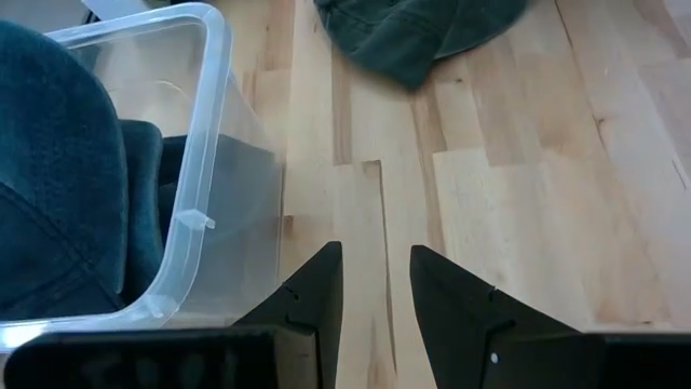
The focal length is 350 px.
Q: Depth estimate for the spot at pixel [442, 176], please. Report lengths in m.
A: Maybe 0.289 meters.
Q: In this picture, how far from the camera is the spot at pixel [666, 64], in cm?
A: 28.8 centimeters or so.
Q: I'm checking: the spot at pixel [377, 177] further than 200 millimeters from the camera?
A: yes
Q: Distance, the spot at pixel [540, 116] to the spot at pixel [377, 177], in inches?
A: I'd say 5.8 inches.
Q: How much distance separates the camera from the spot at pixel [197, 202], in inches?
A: About 6.2 inches from the camera.
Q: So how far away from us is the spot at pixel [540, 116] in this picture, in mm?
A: 293 millimeters or so.
